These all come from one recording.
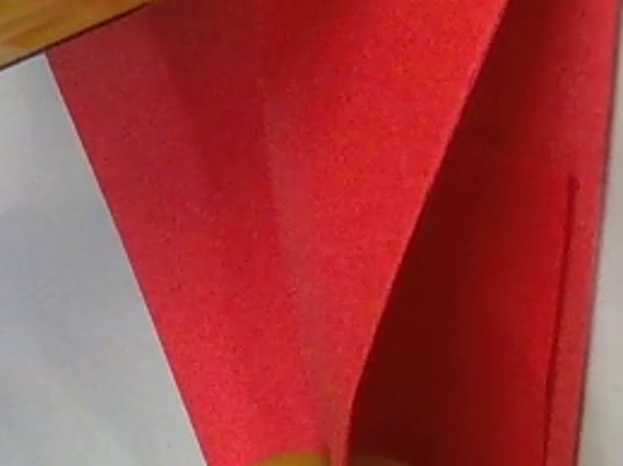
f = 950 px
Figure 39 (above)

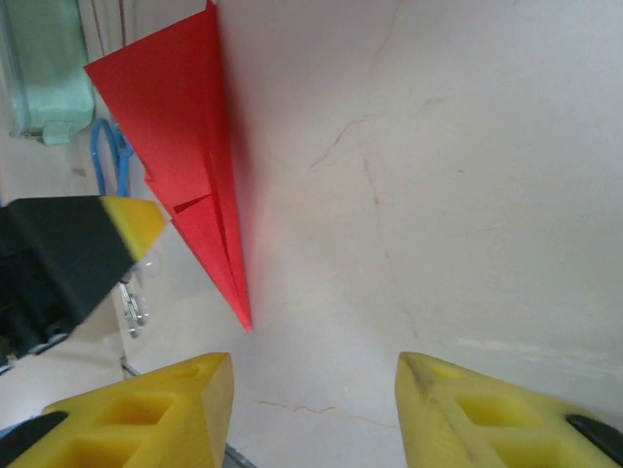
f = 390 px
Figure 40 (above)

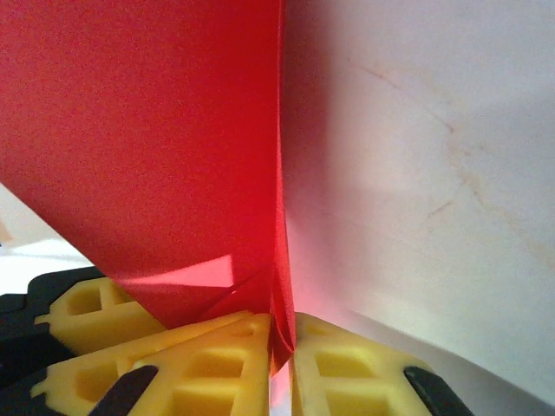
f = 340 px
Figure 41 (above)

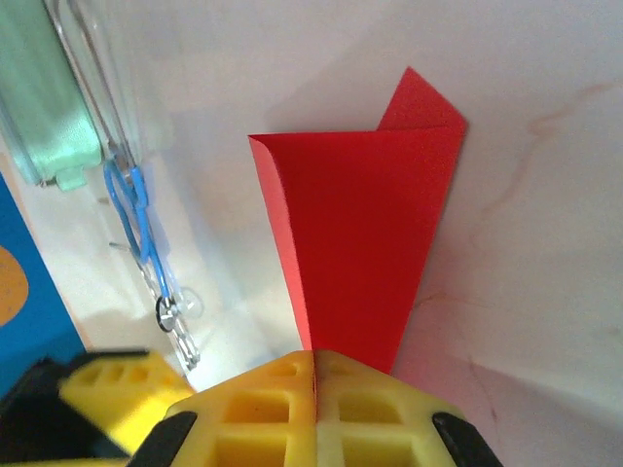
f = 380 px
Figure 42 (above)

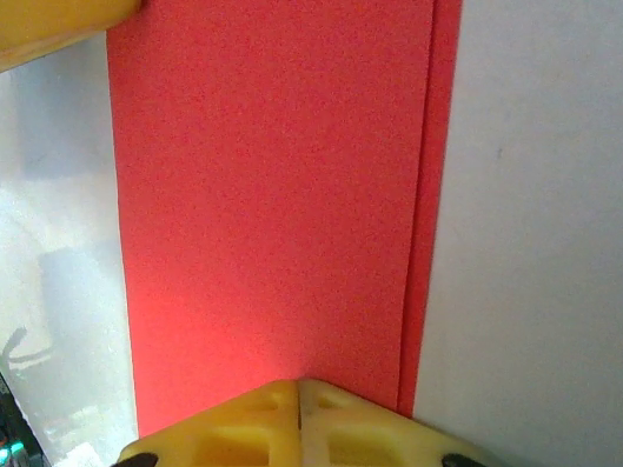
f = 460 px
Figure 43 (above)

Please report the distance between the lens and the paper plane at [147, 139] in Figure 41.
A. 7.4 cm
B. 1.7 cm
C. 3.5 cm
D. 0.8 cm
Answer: A
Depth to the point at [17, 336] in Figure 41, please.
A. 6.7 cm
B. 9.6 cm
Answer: B
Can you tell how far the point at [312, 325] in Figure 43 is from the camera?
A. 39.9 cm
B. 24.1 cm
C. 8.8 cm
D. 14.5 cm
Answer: C
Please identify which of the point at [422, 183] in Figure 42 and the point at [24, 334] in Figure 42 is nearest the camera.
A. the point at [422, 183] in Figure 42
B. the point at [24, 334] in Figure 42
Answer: A
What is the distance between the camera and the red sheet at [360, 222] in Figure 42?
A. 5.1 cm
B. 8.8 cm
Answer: B
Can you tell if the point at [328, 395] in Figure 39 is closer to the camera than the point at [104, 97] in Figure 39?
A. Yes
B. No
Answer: A
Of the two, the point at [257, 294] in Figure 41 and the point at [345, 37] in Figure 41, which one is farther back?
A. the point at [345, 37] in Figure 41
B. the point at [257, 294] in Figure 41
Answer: B
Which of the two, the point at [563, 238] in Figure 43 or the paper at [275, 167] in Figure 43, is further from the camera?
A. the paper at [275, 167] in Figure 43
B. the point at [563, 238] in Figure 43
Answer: A
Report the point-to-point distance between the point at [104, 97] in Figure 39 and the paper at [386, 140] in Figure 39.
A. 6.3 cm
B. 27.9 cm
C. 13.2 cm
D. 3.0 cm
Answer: A
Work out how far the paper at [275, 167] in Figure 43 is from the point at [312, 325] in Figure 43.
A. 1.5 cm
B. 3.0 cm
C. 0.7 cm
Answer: B
